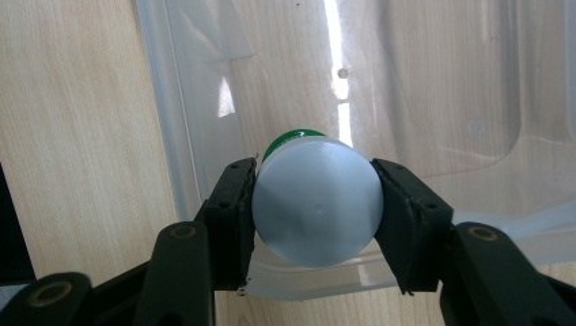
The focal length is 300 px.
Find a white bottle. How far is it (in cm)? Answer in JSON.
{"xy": [315, 207], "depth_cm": 8.4}
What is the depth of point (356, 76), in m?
0.18
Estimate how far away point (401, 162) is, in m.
0.19
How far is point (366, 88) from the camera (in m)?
0.18
